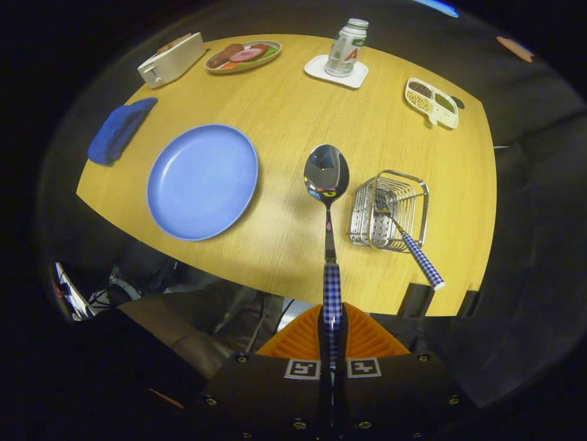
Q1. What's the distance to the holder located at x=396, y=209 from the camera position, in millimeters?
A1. 289 mm

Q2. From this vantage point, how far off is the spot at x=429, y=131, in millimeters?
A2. 304 mm

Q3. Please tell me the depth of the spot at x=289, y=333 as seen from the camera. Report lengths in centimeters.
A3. 9.7 cm

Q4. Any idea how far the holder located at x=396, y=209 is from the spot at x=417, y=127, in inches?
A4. 8.4 in

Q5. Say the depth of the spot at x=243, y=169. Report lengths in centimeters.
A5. 29.5 cm

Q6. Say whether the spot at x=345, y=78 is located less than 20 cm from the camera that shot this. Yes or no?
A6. no

